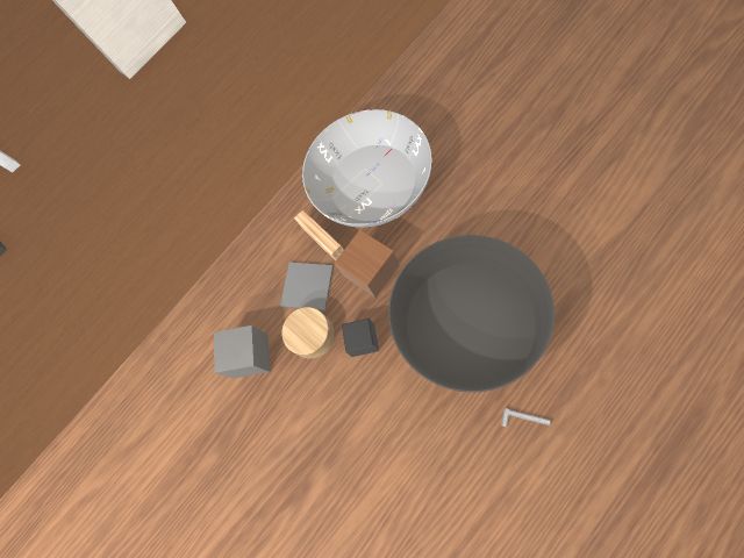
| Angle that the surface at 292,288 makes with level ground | 0° |
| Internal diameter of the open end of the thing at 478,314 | 135 millimeters |
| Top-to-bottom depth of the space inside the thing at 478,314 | 47 millimeters |
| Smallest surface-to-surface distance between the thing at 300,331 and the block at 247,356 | 23 millimeters |
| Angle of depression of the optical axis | 68° |
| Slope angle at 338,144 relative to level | 54° |
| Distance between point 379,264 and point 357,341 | 73 millimeters |
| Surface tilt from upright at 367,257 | 90° |
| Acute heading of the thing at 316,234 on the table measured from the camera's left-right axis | 47° |
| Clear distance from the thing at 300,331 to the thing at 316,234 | 55 millimeters |
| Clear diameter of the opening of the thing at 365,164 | 130 millimeters |
